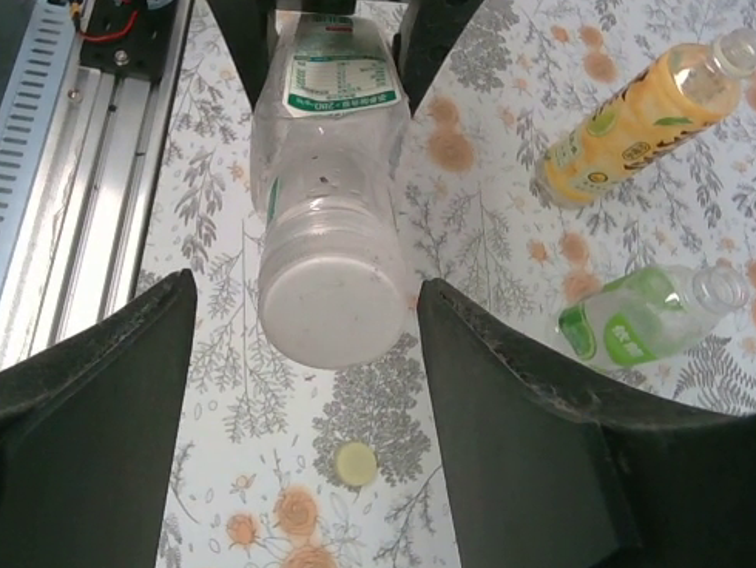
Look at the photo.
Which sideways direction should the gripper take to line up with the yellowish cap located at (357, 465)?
right

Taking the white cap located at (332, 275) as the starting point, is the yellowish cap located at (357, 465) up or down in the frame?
down

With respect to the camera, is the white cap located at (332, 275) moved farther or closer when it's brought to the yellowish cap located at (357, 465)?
farther

